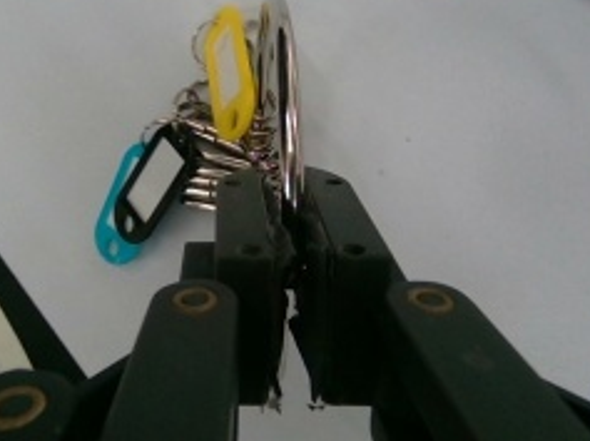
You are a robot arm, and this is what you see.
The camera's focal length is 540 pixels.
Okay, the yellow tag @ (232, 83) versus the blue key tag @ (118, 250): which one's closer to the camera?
The yellow tag

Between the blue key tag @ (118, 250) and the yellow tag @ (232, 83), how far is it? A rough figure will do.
Approx. 8 cm

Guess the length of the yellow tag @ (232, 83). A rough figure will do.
Approx. 4 cm

